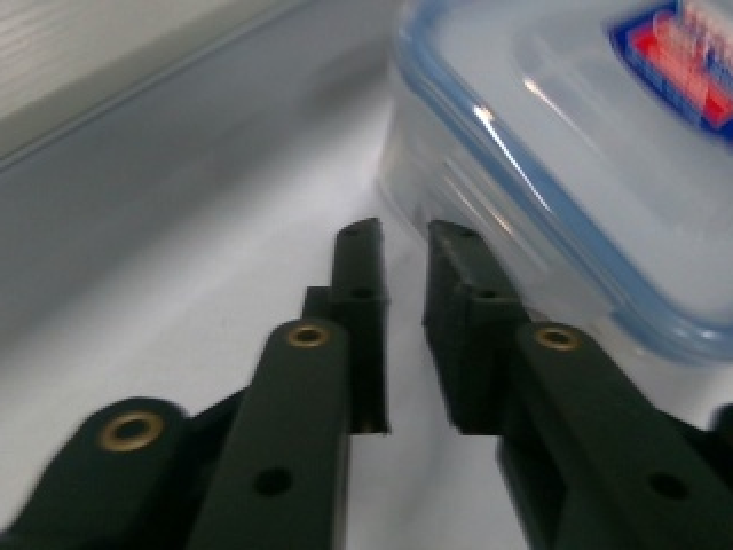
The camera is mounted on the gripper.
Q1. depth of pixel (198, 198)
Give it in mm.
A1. Its depth is about 129 mm.

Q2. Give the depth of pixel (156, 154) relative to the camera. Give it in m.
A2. Maybe 0.13 m.

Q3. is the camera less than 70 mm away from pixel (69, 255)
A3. no

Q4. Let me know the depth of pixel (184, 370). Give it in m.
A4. The depth is 0.11 m.

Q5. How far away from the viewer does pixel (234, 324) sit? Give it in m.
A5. About 0.12 m from the camera.

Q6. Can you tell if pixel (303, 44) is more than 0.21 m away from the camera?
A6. no

